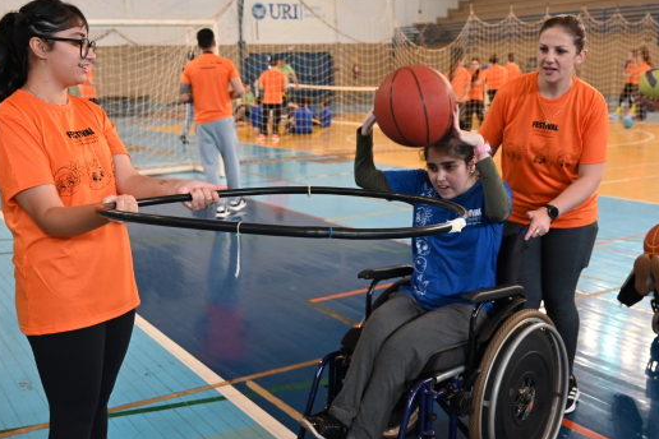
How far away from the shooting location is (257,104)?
1562 cm

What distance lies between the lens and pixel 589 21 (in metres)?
20.4

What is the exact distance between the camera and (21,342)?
392 cm

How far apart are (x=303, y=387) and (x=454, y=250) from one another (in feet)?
3.89

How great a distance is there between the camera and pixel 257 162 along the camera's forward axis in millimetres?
10694

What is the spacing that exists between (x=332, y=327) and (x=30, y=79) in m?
2.54

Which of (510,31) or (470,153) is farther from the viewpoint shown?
(510,31)

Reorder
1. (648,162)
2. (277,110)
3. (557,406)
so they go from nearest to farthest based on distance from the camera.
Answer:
(557,406)
(648,162)
(277,110)

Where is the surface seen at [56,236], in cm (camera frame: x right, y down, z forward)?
(-68, 4, 183)

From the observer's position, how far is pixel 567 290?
9.39 feet

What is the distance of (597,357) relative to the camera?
3.65m

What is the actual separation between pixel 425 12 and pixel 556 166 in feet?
75.0

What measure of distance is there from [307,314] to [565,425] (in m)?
1.79

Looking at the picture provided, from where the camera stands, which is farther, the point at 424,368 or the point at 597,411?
the point at 597,411

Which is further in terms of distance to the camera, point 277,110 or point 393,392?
point 277,110

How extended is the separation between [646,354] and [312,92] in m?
18.3

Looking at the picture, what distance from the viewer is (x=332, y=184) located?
853 centimetres

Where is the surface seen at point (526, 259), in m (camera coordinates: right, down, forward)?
(0.78, 0.16, 2.88)

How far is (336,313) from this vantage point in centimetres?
434

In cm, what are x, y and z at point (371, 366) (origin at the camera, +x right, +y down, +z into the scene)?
(13, 46, 228)

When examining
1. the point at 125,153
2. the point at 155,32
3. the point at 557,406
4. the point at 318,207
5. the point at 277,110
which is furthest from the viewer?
the point at 155,32

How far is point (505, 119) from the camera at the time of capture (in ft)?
9.84

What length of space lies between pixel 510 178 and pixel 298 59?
66.2ft
